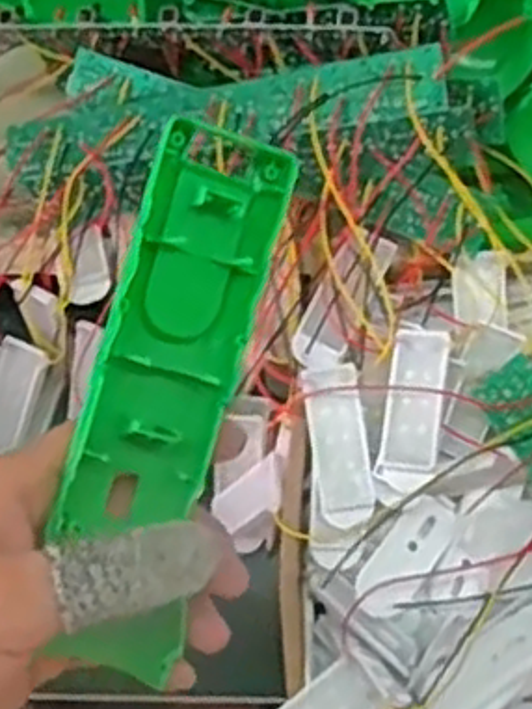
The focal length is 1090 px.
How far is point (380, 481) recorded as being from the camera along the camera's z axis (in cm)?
38.6

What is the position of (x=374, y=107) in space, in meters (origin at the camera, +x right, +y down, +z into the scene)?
(0.039, -0.088, 0.382)

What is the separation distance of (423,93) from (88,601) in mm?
208

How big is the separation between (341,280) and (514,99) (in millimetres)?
93

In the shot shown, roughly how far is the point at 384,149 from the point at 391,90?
0.022 metres

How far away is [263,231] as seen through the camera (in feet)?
1.077

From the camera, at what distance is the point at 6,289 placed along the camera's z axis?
0.437m

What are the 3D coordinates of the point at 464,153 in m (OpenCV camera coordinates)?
(0.071, -0.072, 0.386)

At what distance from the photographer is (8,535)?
0.298 meters

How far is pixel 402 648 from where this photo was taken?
393mm

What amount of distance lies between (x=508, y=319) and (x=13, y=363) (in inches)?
7.87

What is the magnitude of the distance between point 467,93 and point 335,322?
0.096 metres

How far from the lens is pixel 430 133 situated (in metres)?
0.382

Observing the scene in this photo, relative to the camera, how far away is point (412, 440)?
1.264ft

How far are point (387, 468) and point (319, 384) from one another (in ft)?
0.127

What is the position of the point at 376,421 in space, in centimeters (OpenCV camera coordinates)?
(4.0, 2.4, 39.5)

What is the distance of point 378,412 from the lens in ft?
1.298

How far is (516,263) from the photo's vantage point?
0.410 m
